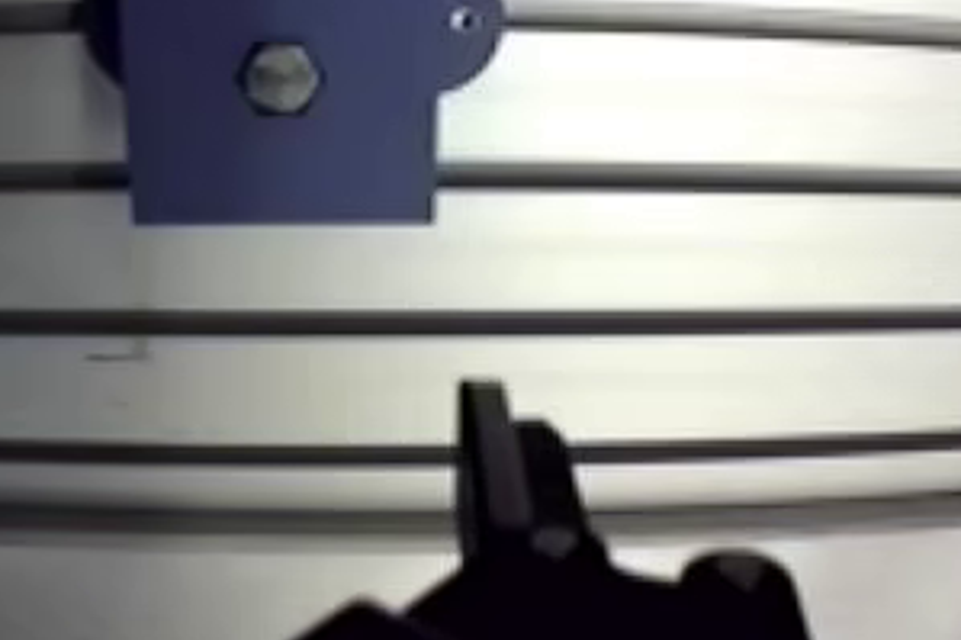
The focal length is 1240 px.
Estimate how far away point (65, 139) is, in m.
0.365
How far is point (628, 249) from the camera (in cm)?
38.2
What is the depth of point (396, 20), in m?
0.280
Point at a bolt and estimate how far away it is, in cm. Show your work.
Pixel: (278, 78)
Endpoints: (239, 78), (323, 78)
Size in the image = 323 − 239 = 84 px
Physical size ≈ 2.0 cm
Distance = focal length × physical size ÷ size in the image = 1240 × 2.0 ÷ 84 = 29.5 cm
